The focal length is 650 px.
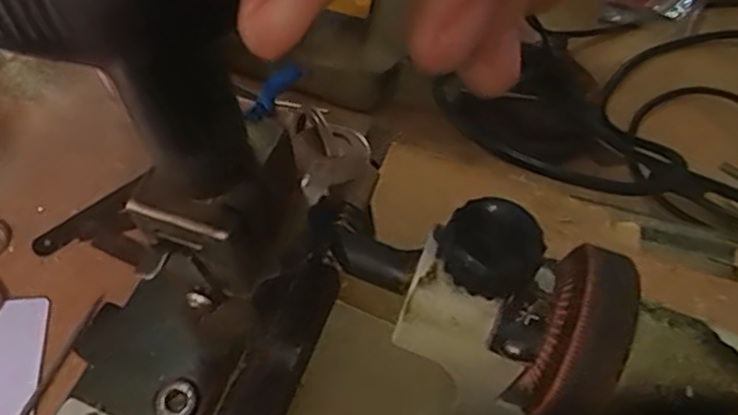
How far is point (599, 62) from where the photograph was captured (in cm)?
56.7

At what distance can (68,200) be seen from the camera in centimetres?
29.1

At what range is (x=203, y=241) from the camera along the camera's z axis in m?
0.128

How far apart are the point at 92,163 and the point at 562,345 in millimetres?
246

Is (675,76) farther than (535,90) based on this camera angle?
Yes

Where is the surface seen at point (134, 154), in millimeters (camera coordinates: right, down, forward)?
(-115, -26, 304)

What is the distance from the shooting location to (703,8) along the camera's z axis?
59.4 cm

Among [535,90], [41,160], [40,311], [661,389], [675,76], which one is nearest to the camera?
[661,389]

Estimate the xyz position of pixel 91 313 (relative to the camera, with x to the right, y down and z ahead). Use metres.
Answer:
(-0.118, 0.045, 0.266)

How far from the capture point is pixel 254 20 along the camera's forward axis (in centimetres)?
8.3

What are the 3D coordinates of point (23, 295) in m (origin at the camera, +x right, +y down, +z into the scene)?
(-0.149, 0.038, 0.265)

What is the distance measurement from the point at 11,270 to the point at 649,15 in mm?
538

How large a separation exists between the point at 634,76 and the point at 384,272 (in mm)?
483

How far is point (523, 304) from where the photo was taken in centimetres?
13.8

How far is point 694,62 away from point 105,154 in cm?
49.3

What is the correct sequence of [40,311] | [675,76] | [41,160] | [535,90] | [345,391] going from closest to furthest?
[345,391], [40,311], [41,160], [535,90], [675,76]

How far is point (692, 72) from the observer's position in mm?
574

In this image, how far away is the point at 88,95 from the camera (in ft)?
1.061

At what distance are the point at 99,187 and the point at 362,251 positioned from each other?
0.632 feet

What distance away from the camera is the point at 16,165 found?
0.985ft

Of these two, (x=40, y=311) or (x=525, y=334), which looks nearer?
(x=525, y=334)

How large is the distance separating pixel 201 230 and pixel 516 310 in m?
0.065

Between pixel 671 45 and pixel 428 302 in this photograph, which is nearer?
pixel 428 302
